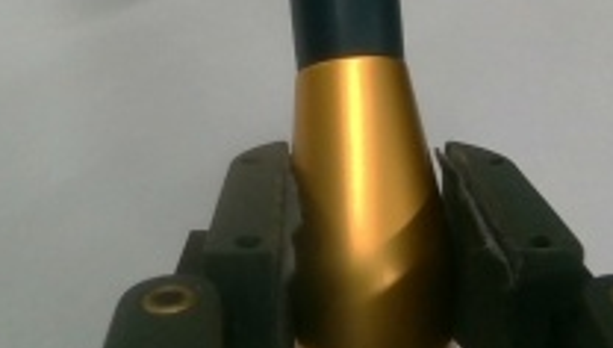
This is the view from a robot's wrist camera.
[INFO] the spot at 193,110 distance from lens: 22 centimetres
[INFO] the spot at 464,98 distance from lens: 25 centimetres
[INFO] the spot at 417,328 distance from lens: 8 centimetres
